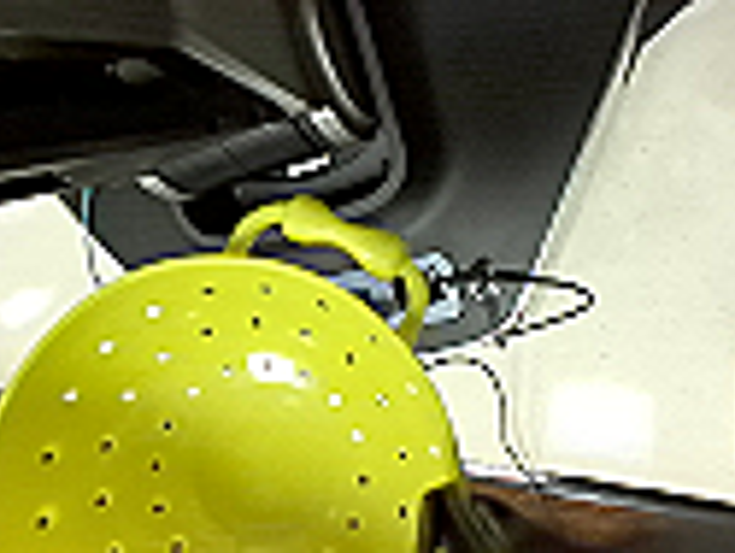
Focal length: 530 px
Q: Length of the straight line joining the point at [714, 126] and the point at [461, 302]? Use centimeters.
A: ~41.3 centimeters
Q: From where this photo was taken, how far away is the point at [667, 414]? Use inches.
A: ~28.5 inches
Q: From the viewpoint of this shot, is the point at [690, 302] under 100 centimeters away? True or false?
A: true
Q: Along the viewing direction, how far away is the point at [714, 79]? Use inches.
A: ~22.3 inches
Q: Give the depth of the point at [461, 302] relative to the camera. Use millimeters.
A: ~394 millimeters
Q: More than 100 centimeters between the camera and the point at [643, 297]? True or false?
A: false
